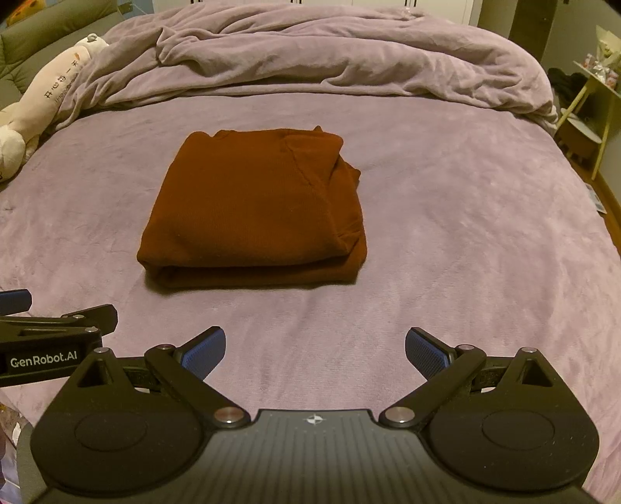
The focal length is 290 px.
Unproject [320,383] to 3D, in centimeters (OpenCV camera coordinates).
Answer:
(0.5, 9.9, 22.1)

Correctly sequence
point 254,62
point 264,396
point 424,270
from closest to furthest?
point 264,396 < point 424,270 < point 254,62

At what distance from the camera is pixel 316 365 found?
23.1 centimetres

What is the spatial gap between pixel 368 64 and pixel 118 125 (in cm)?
57.8

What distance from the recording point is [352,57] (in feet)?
1.611

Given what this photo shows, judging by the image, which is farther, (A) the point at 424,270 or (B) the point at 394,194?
(B) the point at 394,194

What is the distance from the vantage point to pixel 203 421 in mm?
54

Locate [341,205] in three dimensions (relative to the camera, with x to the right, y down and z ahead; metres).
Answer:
(0.028, -0.057, 0.291)

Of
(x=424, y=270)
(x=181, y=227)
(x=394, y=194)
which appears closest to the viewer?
(x=181, y=227)

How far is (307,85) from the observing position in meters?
0.529

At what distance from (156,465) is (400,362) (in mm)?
224

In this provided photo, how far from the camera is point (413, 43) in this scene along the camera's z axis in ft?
1.738

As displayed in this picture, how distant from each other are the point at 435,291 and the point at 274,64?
1.801ft

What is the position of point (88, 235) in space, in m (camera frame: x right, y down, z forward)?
(-0.322, -0.038, 0.321)

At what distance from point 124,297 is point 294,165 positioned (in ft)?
0.783

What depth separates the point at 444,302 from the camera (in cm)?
26.3

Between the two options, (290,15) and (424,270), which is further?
(290,15)

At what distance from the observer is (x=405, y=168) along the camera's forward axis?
384 millimetres

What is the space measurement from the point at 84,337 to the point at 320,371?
7.01 inches

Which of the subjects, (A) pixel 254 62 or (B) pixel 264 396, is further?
(A) pixel 254 62

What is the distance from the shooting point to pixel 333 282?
0.912ft

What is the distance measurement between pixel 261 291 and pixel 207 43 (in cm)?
63.6

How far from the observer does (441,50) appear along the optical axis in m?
0.526
